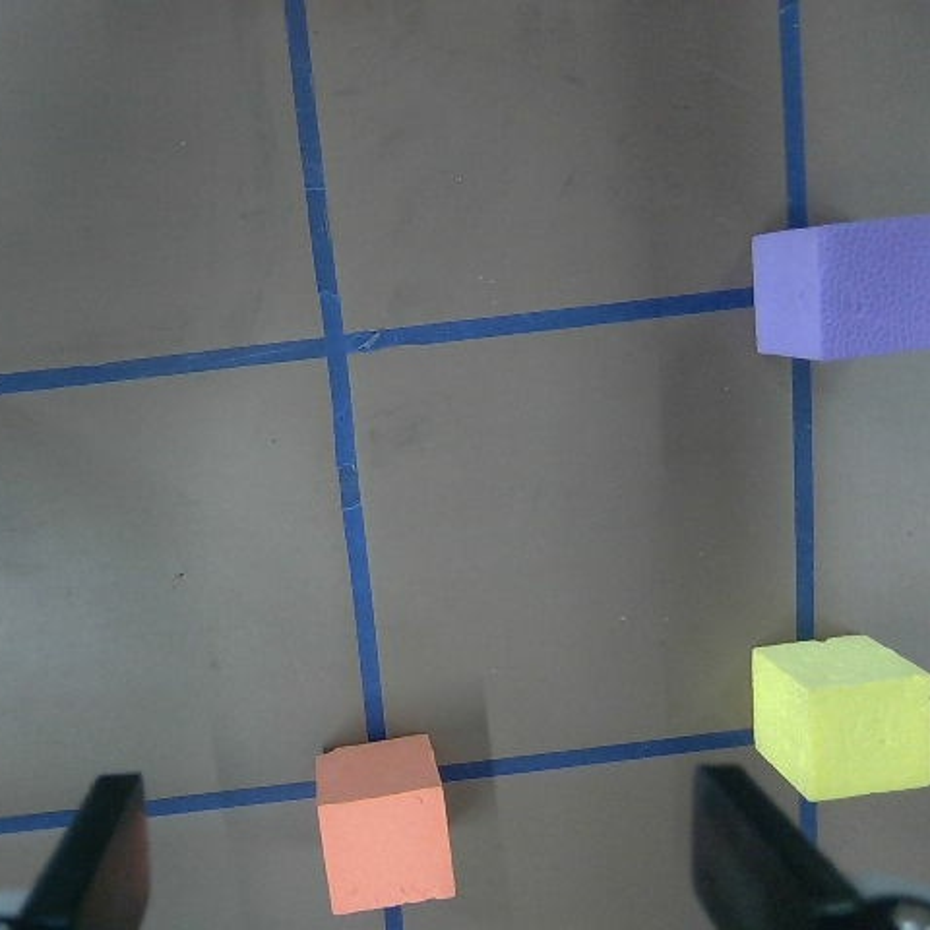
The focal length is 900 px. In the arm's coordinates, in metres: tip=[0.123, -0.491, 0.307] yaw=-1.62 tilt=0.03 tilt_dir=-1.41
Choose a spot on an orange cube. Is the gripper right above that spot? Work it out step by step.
Orange cube: pixel (378, 789)
Where the gripper would land: (354, 513)
Offset right in the picture ≈ 0.008 m
Offset up in the picture ≈ -0.130 m
Picture right, in the arm's axes = (cos(yaw), sin(yaw)) = (cos(-1.62), sin(-1.62)) = (-0.049, -0.999)
Picture up, in the arm's axes = (-sin(yaw), cos(yaw)) = (0.999, -0.049)
Move = offset right × picture right + offset up × picture up = 0.008 × (-0.049, -0.999) + (-0.130) × (0.999, -0.049) = (-0.130, -0.002) m
Goal = tip + move = (0.123, -0.491) + (-0.130, -0.002) = (-0.007, -0.493) m
Distance to move = √((-0.130)² + (-0.002)²) = 0.130 m
Lined up (within 0.02 m)? 0.130 ≥ 0.02, so no
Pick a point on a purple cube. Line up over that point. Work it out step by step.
Purple cube: pixel (843, 289)
Where the gripper would land: (354, 513)
Offset right in the picture ≈ 0.215 m
Offset up in the picture ≈ 0.106 m
Picture right, in the arm's axes = (cos(yaw), sin(yaw)) = (cos(-1.62), sin(-1.62)) = (-0.049, -0.999)
Picture up, in the arm's axes = (-sin(yaw), cos(yaw)) = (0.999, -0.049)
Move = offset right × picture right + offset up × picture up = 0.215 × (-0.049, -0.999) + 0.106 × (0.999, -0.049) = (0.095, -0.220) m
Goal = tip + move = (0.123, -0.491) + (0.095, -0.220) = (0.218, -0.711) m
Distance to move = √(0.095² + (-0.220)²) = 0.240 m
Lined up already (within 0.02 m)? 0.240 ≥ 0.02, so no
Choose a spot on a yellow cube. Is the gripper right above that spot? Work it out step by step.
Yellow cube: pixel (839, 706)
Where the gripper would land: (354, 513)
Offset right in the picture ≈ 0.231 m
Offset up in the picture ≈ -0.091 m
Picture right, in the arm's axes = (cos(yaw), sin(yaw)) = (cos(-1.62), sin(-1.62)) = (-0.049, -0.999)
Picture up, in the arm's axes = (-sin(yaw), cos(yaw)) = (0.999, -0.049)
Move = offset right × picture right + offset up × picture up = 0.231 × (-0.049, -0.999) + (-0.091) × (0.999, -0.049) = (-0.102, -0.226) m
Goal = tip + move = (0.123, -0.491) + (-0.102, -0.226) = (0.021, -0.717) m
Distance to move = √((-0.102)² + (-0.226)²) = 0.248 m
Lined up (within 0.02 m)? 0.248 ≥ 0.02, so no
